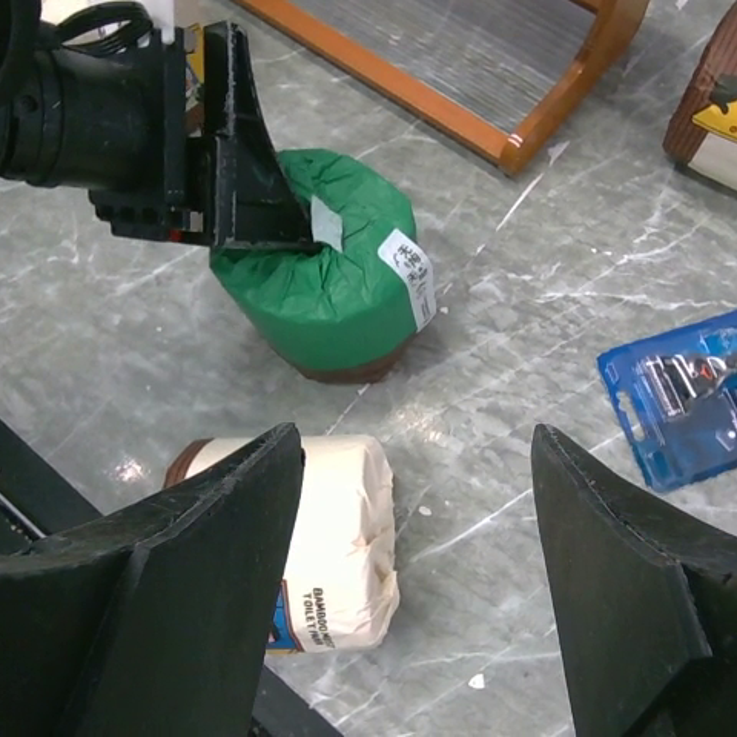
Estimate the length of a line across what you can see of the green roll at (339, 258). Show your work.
Real size ≈ 11.7 cm
Opposite edges: (278, 351), (390, 183)
Size in the image = √((390 - 278)² + (351 - 183)²) = 202 px
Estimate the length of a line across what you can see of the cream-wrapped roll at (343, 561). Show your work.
Real size ≈ 10.8 cm
Opposite edges: (329, 650), (364, 437)
Size in the image = √((364 - 329)² + (650 - 437)²) = 216 px
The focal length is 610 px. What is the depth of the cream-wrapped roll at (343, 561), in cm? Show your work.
Depth = focal length × real size / size in the image = 610 × 10.8 / 216 = 30.5 cm
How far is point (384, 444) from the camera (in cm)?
41.0
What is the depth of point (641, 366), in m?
0.42
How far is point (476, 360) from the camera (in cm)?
42.7
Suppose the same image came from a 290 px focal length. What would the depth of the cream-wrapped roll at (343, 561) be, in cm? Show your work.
Depth = focal length × real size / size in the image = 290 × 10.8 / 216 = 14.5 cm
